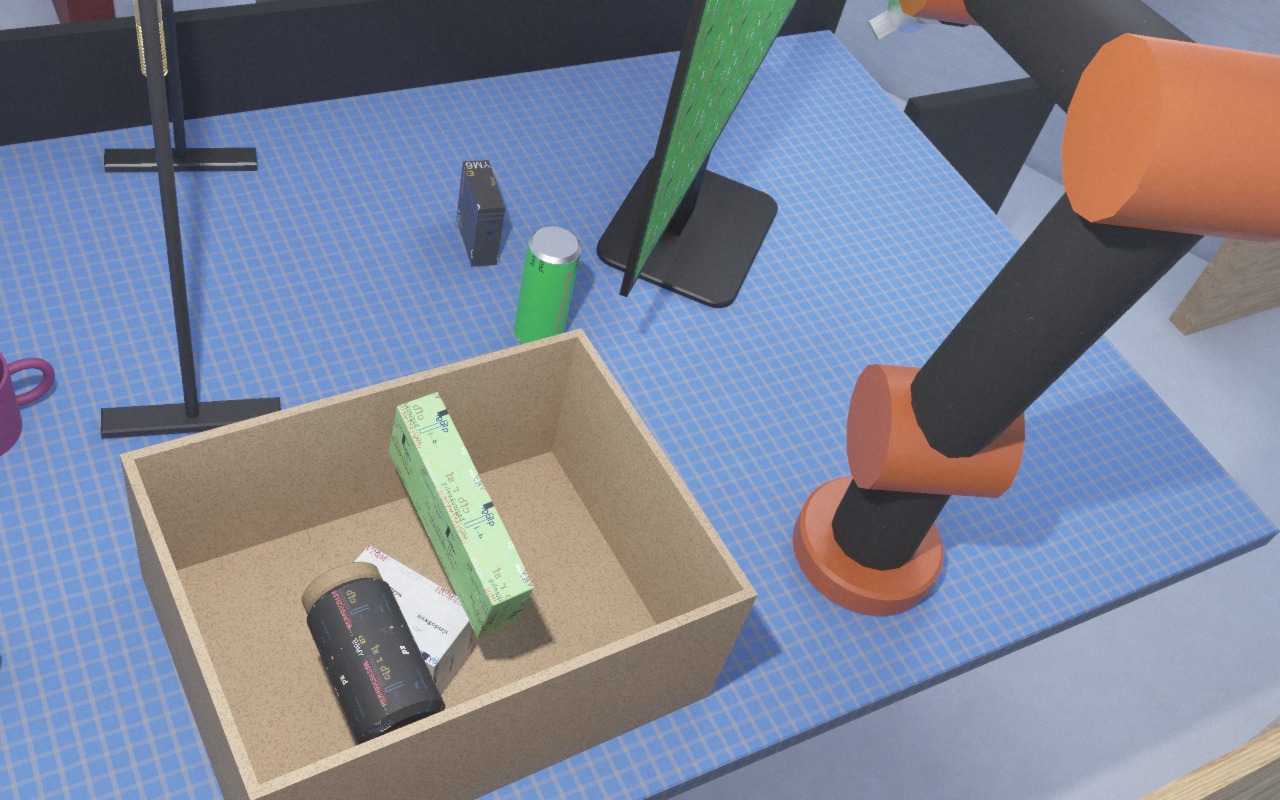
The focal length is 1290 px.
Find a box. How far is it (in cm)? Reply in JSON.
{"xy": [480, 213], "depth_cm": 136.2}
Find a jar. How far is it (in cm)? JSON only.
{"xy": [369, 651], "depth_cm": 94.4}
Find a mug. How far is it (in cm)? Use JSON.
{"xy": [14, 401], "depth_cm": 114.5}
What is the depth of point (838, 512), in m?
1.221
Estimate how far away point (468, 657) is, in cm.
110.9
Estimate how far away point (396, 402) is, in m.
1.087
